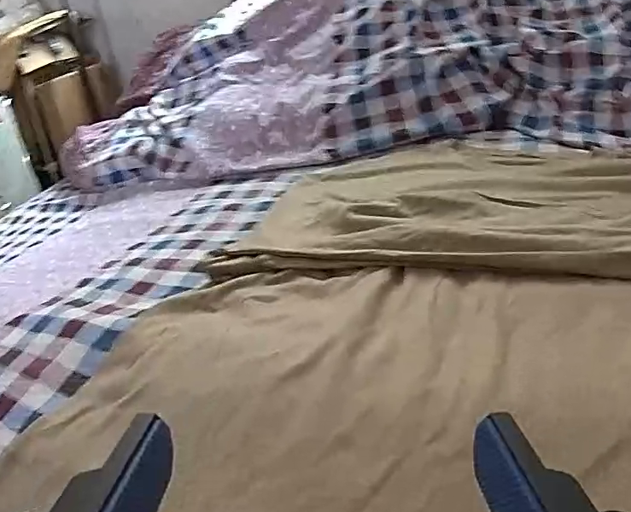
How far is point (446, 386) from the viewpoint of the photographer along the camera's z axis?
268 millimetres

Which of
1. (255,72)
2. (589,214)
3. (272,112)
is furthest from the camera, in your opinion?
(255,72)

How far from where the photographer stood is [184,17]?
59.90 inches

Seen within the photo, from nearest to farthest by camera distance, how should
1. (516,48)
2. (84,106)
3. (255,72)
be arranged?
(516,48), (255,72), (84,106)

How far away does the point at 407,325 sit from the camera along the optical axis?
332mm

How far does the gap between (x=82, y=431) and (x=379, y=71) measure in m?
0.660

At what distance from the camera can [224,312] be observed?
1.343 ft

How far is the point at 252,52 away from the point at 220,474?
0.904 m

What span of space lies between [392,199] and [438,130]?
0.256 meters

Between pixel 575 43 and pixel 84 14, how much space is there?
162.5cm

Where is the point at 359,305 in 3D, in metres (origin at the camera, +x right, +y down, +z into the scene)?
(0.030, 0.034, 0.362)

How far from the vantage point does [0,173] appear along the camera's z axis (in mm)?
1326

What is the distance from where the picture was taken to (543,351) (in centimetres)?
27.8

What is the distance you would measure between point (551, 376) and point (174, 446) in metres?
0.212

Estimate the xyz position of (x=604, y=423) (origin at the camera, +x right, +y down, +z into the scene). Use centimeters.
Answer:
(13.7, 7.9, 21.4)

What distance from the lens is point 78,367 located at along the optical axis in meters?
0.380

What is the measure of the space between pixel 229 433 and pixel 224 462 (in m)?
0.020

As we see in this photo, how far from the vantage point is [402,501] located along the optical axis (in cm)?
21.1

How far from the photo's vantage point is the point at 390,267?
0.413 m

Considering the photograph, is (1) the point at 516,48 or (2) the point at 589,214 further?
(1) the point at 516,48

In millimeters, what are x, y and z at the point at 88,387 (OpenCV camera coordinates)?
(-168, 95, 354)

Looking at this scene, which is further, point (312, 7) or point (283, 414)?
point (312, 7)

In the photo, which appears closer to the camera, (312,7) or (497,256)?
(497,256)
